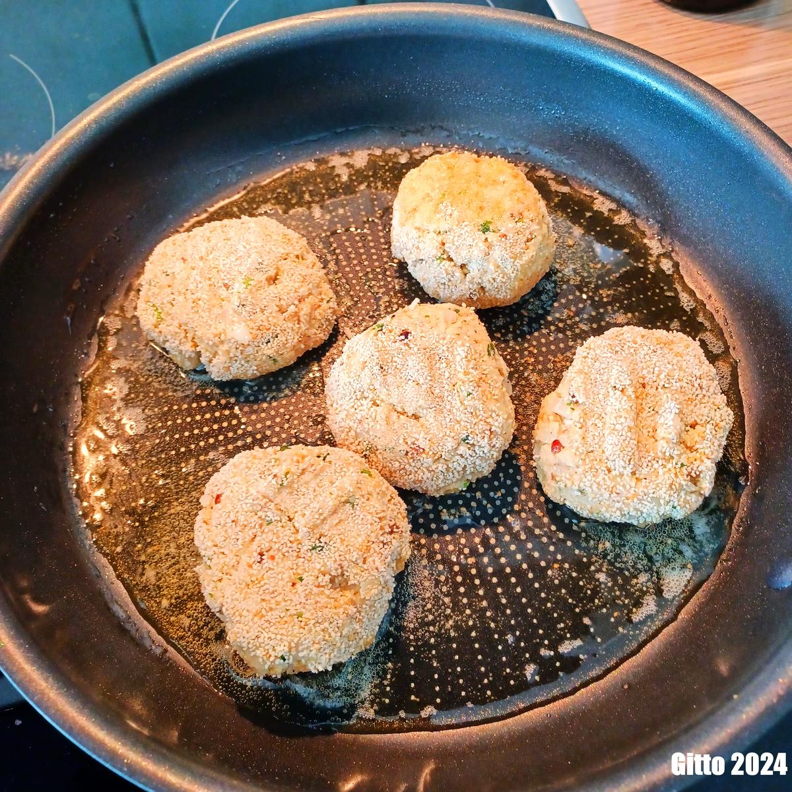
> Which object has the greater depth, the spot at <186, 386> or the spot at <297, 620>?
spot at <186, 386>
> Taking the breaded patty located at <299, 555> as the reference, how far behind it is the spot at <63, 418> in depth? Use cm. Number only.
4.8
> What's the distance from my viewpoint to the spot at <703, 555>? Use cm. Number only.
34.2
